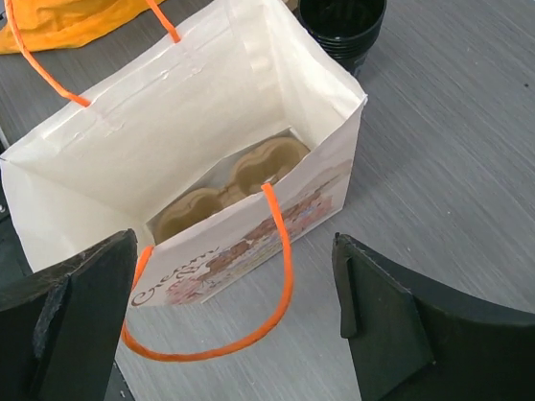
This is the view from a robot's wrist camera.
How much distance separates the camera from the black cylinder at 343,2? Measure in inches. 17.0 inches
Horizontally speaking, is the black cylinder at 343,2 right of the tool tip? yep
